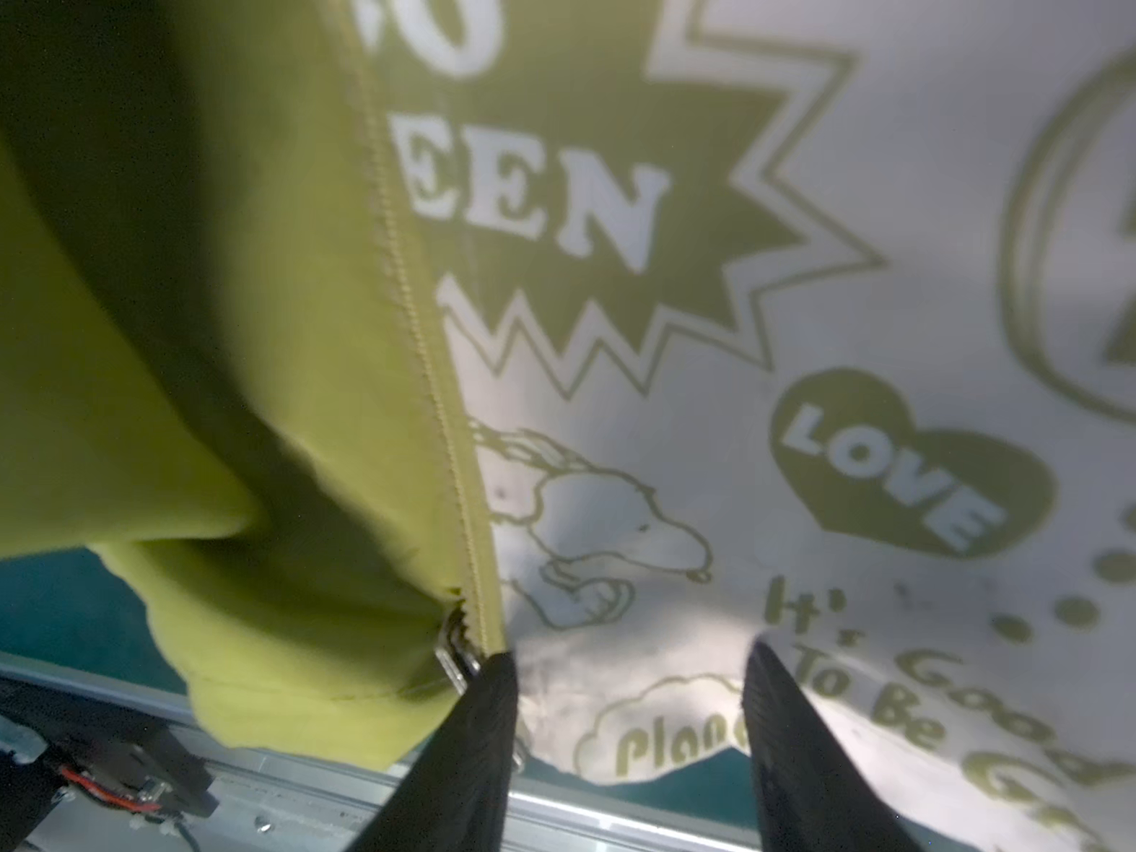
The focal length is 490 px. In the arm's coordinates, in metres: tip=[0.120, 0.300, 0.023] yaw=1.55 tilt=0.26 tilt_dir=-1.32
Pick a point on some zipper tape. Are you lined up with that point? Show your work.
Zipper tape: pixel (426, 338)
Spot straight below the gripper: (613, 677)
Gap right in the image ~ -0.026 m
Gap up in the image ~ 0.064 m
Image right, in the arm's axes = (cos(yaw), sin(yaw)) = (cos(1.55), sin(1.55)) = (0.021, 1.000)
Image up, in the arm's axes = (-sin(yaw), cos(yaw)) = (-1.000, 0.021)
Move = gap right * image right + gap up * image up = -0.026 * (0.021, 1.000) + 0.064 * (-1.000, 0.021) = (-0.065, -0.025) m
Target = tip + move = (0.120, 0.300) + (-0.065, -0.025) = (0.055, 0.275) m
Distance to move = sqrt((-0.065)**2 + (-0.025)**2) = 0.070 m
Lined up (within 0.02 m)? 0.070 >= 0.02, so no
